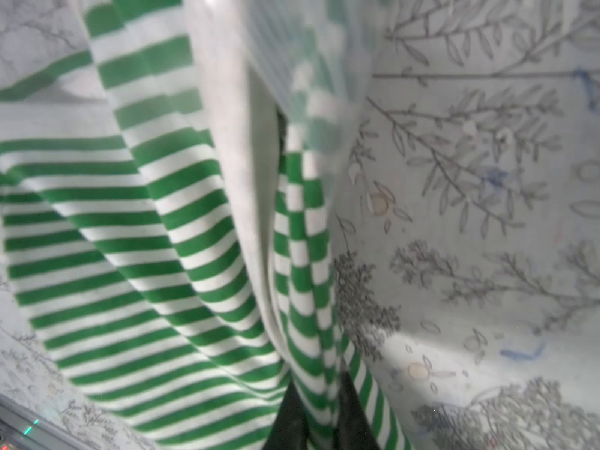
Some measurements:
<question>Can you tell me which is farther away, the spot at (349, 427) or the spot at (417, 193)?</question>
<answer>the spot at (417, 193)</answer>
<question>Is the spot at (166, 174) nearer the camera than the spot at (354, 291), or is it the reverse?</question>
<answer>the spot at (166, 174)</answer>
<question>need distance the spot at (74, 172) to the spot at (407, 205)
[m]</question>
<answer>0.115 meters</answer>
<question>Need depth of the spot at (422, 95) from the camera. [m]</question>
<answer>0.078 meters</answer>
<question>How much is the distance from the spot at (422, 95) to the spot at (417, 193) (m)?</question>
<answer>0.030 meters</answer>
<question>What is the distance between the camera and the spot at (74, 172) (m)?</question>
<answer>0.091 meters</answer>
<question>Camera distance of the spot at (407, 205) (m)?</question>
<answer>0.089 meters</answer>
